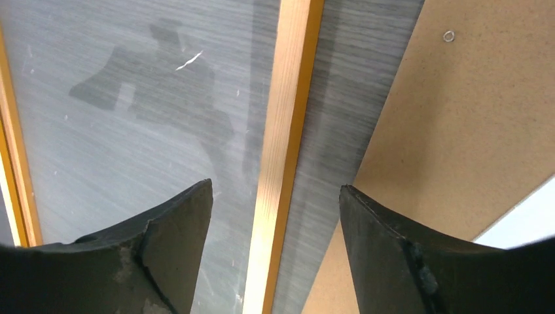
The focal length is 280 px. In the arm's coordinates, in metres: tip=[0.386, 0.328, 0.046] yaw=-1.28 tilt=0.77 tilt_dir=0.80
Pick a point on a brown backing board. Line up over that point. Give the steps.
Brown backing board: pixel (459, 157)
Where the gripper would land: (282, 183)
Offset right in the picture ≈ 0.085 m
Offset up in the picture ≈ 0.022 m
Picture right, in the arm's axes = (cos(yaw), sin(yaw)) = (cos(-1.28), sin(-1.28)) = (0.287, -0.958)
Picture up, in the arm's axes = (-sin(yaw), cos(yaw)) = (0.958, 0.287)
Move = offset right × picture right + offset up × picture up = 0.085 × (0.287, -0.958) + 0.022 × (0.958, 0.287) = (0.045, -0.075) m
New position = tip + move = (0.386, 0.328) + (0.045, -0.075) = (0.431, 0.253) m
Length of the move = √(0.045² + (-0.075)²) = 0.087 m
Lined up before the move (within 0.02 m)? 0.087 ≥ 0.02, so no
